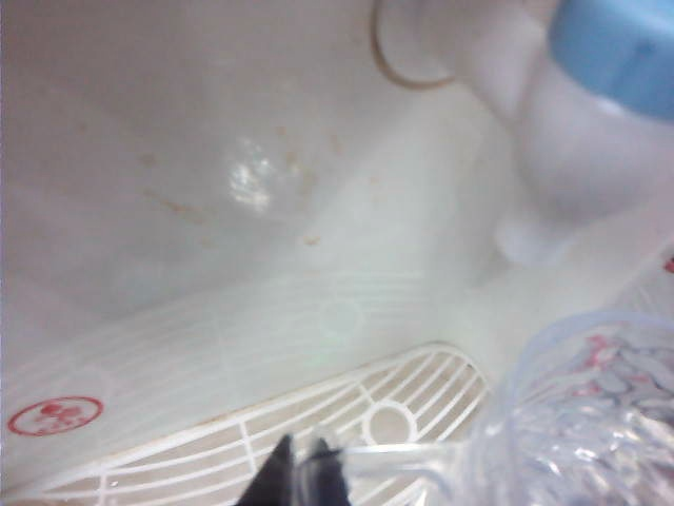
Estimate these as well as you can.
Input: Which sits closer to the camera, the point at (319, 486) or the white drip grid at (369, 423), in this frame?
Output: point at (319, 486)
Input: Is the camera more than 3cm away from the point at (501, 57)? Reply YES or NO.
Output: YES
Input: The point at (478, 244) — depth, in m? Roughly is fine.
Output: 0.17
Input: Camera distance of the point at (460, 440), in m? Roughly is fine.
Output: 0.21
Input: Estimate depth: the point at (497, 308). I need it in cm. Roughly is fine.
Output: 20
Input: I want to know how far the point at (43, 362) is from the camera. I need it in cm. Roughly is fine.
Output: 12
